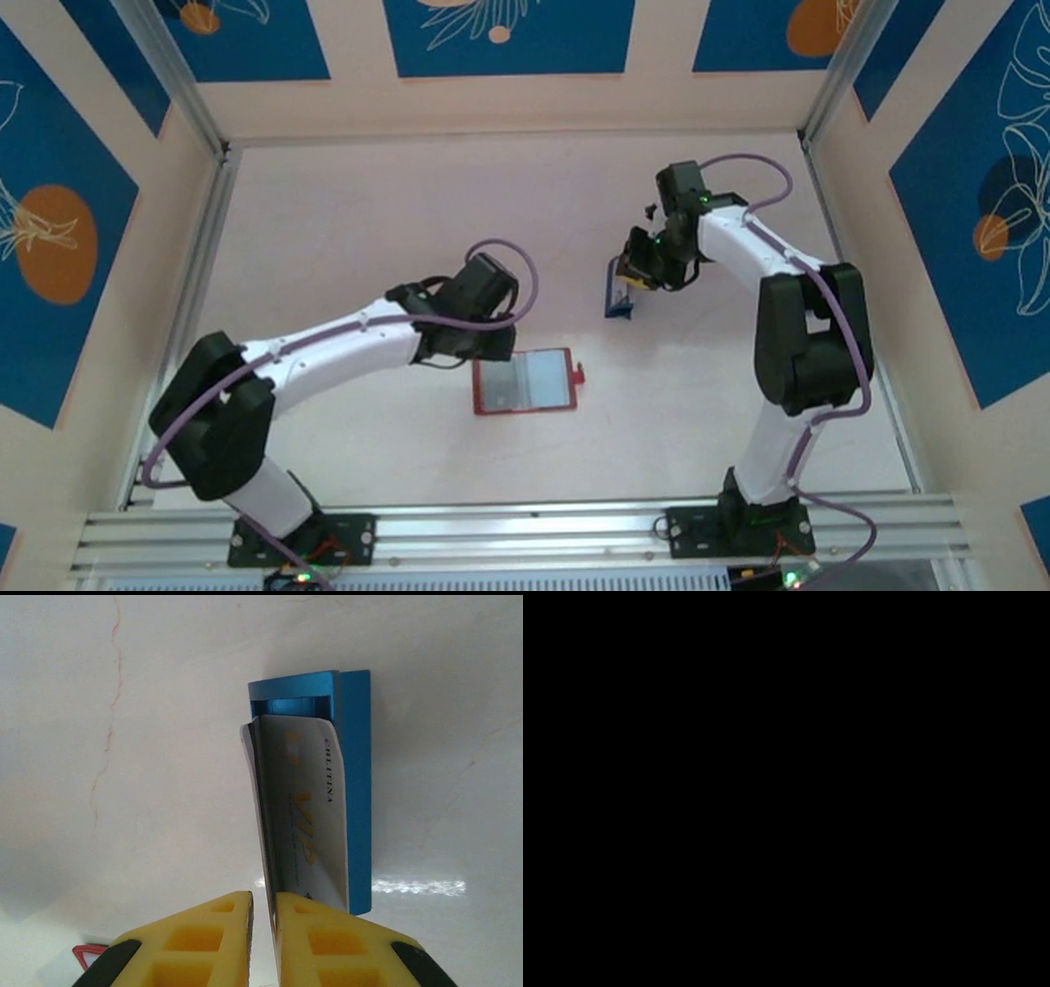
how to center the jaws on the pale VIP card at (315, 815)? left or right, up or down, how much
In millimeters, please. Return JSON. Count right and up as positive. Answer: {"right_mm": 15, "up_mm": 21}
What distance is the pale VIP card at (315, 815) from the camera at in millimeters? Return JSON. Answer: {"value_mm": 98}
